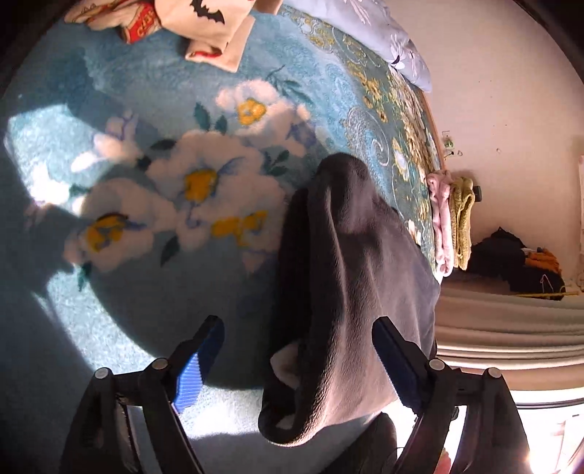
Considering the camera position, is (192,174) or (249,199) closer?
(192,174)

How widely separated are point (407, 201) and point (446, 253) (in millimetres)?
300

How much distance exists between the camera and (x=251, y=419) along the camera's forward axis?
0.464ft

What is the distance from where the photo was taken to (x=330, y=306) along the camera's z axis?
0.12m

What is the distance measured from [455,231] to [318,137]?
536 mm

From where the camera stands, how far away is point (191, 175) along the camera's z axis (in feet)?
0.38

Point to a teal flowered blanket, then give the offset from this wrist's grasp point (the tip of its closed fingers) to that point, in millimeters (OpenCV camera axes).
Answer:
[153,291], offset (-75, -15, -29)

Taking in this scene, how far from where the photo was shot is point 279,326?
0.16 metres

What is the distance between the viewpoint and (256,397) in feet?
0.48

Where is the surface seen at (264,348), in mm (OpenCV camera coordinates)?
(-22, 68, 153)

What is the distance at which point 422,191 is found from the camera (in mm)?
467

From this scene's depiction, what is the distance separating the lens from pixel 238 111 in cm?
13.1

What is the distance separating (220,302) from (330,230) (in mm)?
83

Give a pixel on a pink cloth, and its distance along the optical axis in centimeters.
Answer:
[442, 218], 51.1 centimeters

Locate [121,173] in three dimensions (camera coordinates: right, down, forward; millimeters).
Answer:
(-90, -42, 85)

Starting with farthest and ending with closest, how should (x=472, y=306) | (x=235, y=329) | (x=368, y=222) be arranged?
(x=472, y=306)
(x=368, y=222)
(x=235, y=329)

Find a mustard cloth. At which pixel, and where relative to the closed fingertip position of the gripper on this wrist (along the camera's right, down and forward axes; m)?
(461, 218), offset (0.457, -0.134, 0.353)

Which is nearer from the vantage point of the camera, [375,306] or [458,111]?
[375,306]

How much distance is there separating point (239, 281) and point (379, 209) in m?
0.16

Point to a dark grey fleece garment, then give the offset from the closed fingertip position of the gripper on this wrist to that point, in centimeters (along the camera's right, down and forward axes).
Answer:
(350, 255), offset (4.0, -3.4, 2.6)

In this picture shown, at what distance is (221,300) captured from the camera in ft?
0.43
